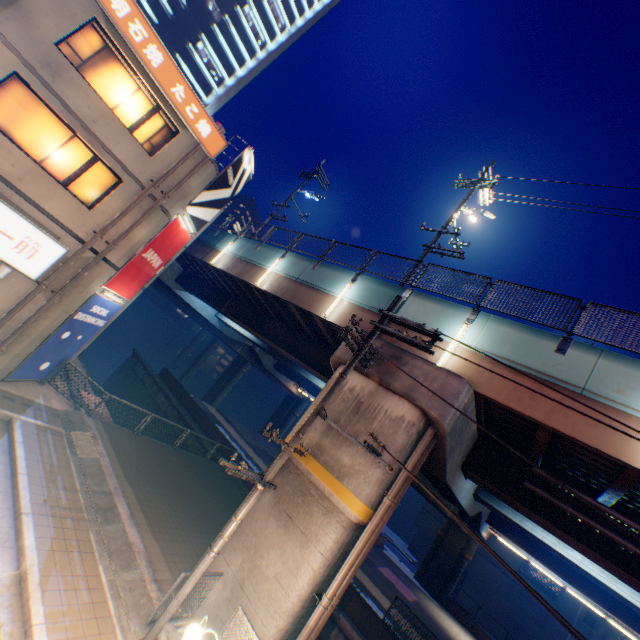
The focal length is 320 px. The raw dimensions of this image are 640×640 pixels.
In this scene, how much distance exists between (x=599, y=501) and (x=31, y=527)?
14.8 m

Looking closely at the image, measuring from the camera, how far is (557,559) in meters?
20.4

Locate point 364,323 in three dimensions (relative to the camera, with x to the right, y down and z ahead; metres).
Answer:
(1.69, 0.13, 12.12)

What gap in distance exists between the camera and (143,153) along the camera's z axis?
474 inches

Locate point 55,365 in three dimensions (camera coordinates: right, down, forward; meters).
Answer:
(-11.48, 1.98, 13.89)

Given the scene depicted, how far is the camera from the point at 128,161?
11805 millimetres

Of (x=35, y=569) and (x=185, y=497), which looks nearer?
(x=35, y=569)

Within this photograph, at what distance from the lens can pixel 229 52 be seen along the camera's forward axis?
37719 mm

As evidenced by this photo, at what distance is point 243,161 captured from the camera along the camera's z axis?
15484 mm

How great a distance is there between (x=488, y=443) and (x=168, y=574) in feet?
35.3

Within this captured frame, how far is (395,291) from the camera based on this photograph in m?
12.3

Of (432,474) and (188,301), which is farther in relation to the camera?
(188,301)

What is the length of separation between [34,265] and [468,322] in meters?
14.5

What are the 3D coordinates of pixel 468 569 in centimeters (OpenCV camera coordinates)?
(1745, 2931, 3759)

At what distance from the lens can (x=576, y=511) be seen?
9.05m

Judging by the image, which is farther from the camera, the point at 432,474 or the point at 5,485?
the point at 432,474

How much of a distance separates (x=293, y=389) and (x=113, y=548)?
36.1 meters

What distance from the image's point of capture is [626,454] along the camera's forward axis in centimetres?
700

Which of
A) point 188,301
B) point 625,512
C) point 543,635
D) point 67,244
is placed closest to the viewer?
point 625,512

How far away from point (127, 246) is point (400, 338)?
1118cm

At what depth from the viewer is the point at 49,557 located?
7.18 m

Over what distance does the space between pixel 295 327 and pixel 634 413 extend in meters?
14.0

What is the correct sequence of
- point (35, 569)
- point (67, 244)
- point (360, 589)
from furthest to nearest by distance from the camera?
point (360, 589) → point (67, 244) → point (35, 569)
